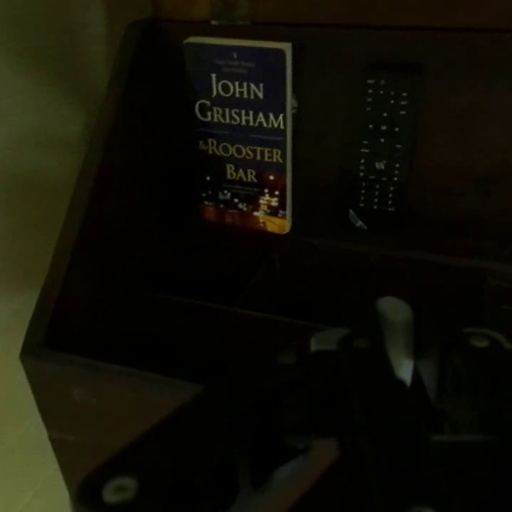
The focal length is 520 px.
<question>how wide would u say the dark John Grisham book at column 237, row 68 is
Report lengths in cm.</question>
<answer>Approximately 10.0 cm</answer>
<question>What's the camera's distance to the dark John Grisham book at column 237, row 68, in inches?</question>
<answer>Approximately 19.4 in</answer>
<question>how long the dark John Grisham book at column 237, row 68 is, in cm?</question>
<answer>Approximately 19.4 cm</answer>
